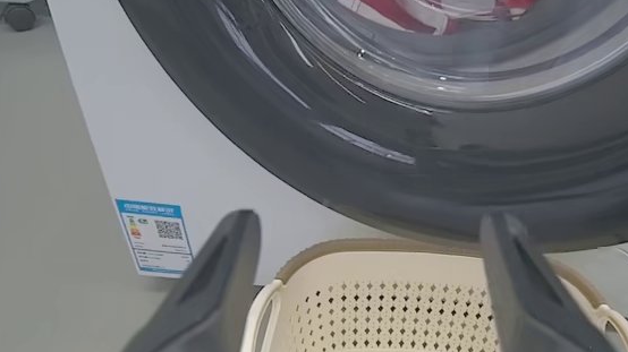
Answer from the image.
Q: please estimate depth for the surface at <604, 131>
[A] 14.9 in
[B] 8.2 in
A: [A] 14.9 in
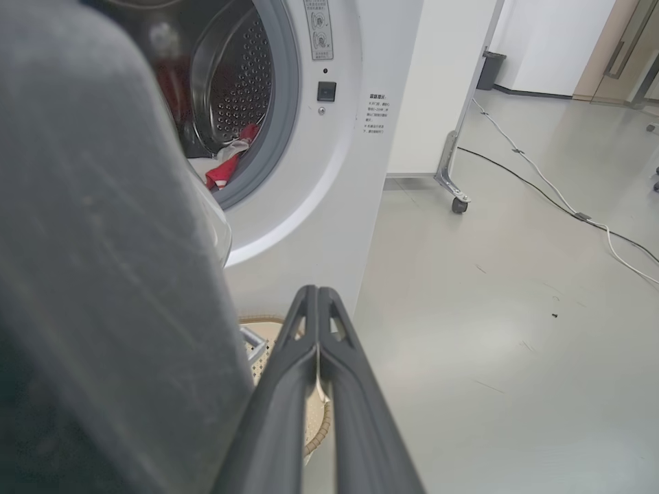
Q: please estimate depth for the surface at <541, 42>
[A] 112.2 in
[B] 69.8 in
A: [A] 112.2 in
